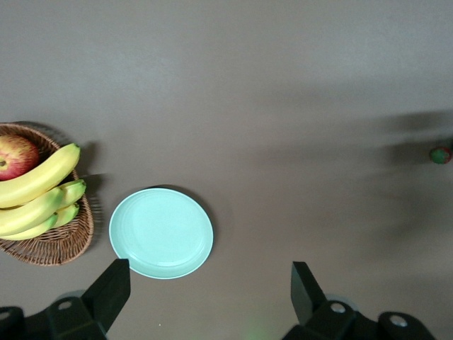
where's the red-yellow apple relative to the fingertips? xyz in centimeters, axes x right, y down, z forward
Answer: (-32.0, -9.0, 26.5)
